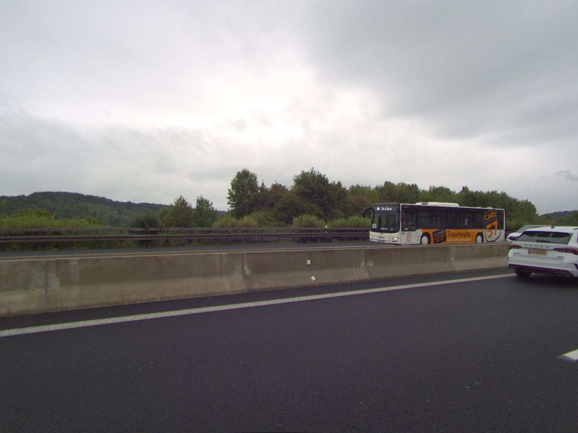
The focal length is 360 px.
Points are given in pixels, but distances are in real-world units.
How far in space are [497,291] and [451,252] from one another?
2315 millimetres

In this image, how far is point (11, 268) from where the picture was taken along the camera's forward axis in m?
5.39

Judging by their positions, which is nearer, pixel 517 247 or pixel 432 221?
pixel 517 247

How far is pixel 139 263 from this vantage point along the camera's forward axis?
6.43m

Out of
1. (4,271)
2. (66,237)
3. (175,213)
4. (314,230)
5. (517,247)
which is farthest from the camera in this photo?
(175,213)

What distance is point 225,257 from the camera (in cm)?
736

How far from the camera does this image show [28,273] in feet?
18.1

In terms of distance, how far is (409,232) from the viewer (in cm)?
2303

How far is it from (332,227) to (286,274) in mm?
21406

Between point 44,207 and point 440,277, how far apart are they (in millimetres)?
89807

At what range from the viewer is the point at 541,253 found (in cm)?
867

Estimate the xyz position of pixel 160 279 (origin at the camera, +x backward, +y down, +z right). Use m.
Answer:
(-6.56, 1.13, -2.41)

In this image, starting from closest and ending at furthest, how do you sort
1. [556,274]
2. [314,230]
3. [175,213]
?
[556,274] < [314,230] < [175,213]

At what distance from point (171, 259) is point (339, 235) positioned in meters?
24.1

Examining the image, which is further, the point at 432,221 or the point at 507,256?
the point at 432,221

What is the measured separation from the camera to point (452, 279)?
913cm

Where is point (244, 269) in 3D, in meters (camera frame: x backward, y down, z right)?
(-7.52, 1.07, -0.95)

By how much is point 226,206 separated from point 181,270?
220ft

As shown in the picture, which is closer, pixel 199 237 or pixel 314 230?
pixel 199 237

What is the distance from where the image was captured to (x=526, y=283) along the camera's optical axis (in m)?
8.88

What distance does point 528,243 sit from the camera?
348 inches

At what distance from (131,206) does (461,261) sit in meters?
18.0

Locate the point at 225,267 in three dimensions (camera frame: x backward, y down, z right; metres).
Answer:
(-7.33, 1.01, -1.33)
